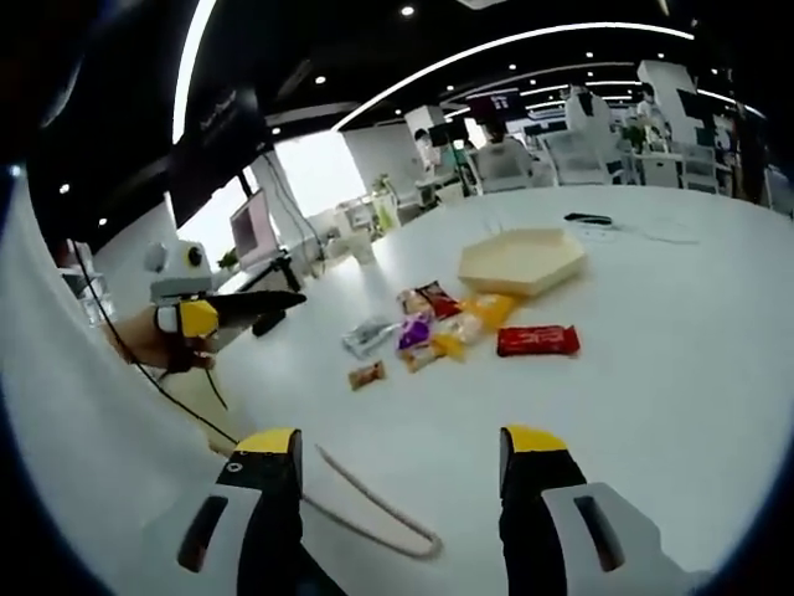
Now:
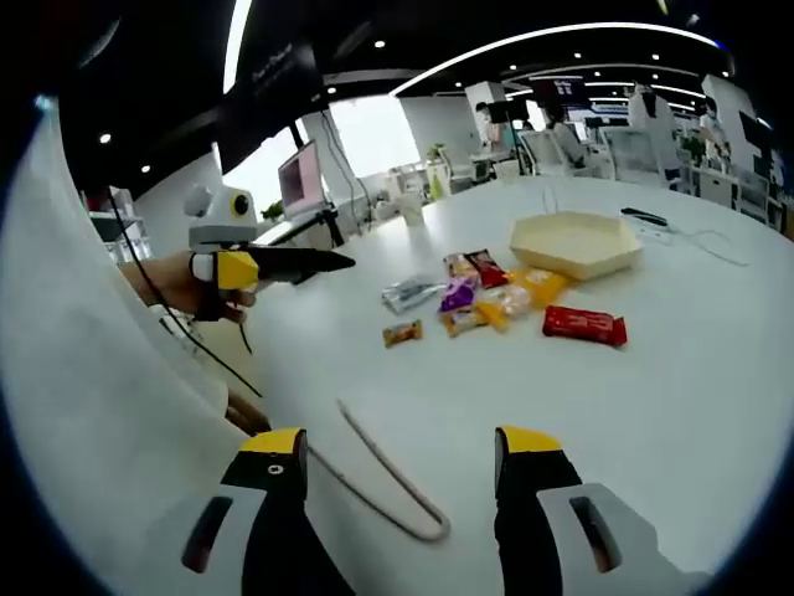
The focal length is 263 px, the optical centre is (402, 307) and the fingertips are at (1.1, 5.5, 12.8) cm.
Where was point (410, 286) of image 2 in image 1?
[367, 328]
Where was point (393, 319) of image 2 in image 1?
[356, 362]
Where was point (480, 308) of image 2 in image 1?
[437, 340]
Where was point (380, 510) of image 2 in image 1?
[368, 535]
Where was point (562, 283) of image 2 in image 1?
[511, 304]
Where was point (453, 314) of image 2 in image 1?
[411, 351]
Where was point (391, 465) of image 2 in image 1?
[375, 496]
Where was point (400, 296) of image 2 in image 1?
[359, 339]
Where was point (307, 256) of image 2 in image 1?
[262, 298]
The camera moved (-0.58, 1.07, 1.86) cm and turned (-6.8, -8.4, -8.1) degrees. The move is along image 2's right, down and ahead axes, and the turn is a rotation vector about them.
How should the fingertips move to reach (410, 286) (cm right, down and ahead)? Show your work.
In image 1: (367, 328)
Lens distortion: small
Corrected for the turn = (367, 328) rotated by (6.8, 8.4, 8.1) degrees = (405, 294)
Shift in y = 294 - 286 = 8 px, too small to triangulate
Estimated depth ≈ 35.4 cm
Right of the camera = (x - centre x) * depth / focal length = (410 - 402) * 35.4 / 263 = 1.1 cm
Down from the camera = (y - centre y) * depth / focal length = (286 - 307) * 35.4 / 263 = -2.8 cm
Offset = (right, down, depth) - fingertips = (1.1, -2.8, 35.4) - (1.1, 5.5, 12.8) = (0.0, -8.3, 22.6) cm
Between the fingers? no
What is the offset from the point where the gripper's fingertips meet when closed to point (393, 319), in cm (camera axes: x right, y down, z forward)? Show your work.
In image 1: (356, 362)
Lens distortion: small
Corrected for the turn = (356, 362) rotated by (6.8, 8.4, 8.1) degrees = (390, 325)
Shift in y = 325 - 319 = 6 px, too small to triangulate
Estimated depth ≈ 32.2 cm
Right of the camera = (x - centre x) * depth / focal length = (393 - 402) * 32.2 / 263 = -1.1 cm
Down from the camera = (y - centre y) * depth / focal length = (319 - 307) * 32.2 / 263 = 1.5 cm
Offset = (right, down, depth) - fingertips = (-1.1, 1.5, 32.2) - (1.1, 5.5, 12.8) = (-2.2, -4.0, 19.4) cm
Between the fingers? no
